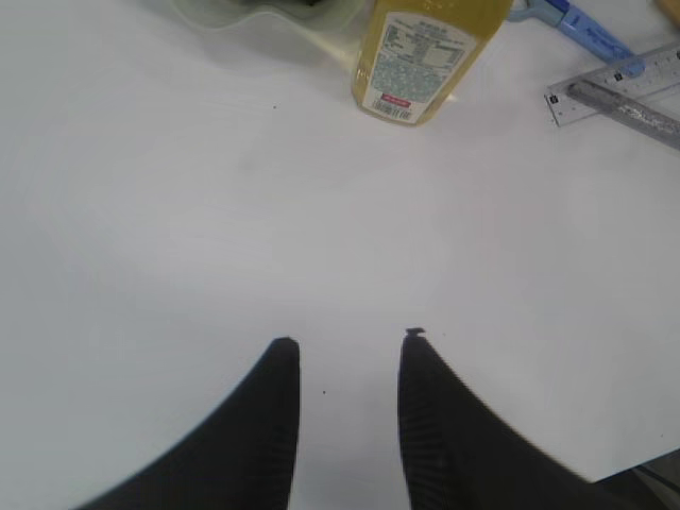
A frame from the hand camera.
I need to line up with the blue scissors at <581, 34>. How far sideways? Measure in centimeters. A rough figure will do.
16 cm right

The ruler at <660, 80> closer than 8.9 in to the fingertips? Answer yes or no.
No

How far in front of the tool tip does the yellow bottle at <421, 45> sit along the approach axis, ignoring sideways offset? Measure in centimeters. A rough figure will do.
About 16 cm

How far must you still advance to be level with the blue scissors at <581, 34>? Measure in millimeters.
About 289 mm

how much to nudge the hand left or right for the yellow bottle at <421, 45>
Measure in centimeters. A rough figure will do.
3 cm right

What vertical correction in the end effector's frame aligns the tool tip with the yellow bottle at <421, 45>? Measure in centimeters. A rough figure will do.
7 cm up

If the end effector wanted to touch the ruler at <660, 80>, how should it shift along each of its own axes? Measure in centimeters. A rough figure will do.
22 cm right; 4 cm up; 29 cm forward

